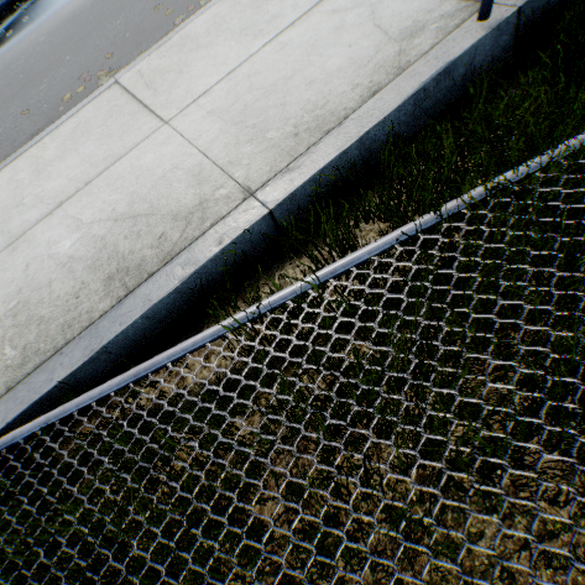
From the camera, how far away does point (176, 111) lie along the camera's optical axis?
3.07 metres

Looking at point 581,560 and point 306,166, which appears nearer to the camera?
point 581,560

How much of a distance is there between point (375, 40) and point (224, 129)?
3.82ft

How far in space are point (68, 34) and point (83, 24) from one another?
0.28 meters

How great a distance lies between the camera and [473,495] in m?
1.35

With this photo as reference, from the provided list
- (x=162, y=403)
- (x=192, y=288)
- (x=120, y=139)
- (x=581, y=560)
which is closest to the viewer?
(x=581, y=560)

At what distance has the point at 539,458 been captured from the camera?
1.24 meters

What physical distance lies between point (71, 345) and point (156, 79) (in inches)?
104

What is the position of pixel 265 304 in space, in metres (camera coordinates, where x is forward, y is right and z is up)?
(1.81, -0.13, -0.05)

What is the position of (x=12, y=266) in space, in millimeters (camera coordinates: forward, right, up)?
(2704, -2040, 191)

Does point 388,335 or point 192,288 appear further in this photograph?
point 192,288

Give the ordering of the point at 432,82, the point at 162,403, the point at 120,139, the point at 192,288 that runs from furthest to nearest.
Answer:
the point at 120,139
the point at 432,82
the point at 192,288
the point at 162,403

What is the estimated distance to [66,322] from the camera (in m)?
2.23

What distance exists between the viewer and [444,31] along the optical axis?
2484 mm

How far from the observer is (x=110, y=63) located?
4631 mm

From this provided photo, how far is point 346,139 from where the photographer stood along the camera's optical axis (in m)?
2.27

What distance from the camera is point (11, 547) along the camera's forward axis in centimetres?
151

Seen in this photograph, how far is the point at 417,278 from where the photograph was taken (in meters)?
1.76

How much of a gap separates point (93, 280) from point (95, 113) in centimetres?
214

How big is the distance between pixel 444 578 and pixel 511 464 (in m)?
0.45

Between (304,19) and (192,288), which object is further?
(304,19)

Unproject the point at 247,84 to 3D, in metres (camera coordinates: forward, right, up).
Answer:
(2.92, -0.34, 1.57)

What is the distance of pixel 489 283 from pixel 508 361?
0.33 meters
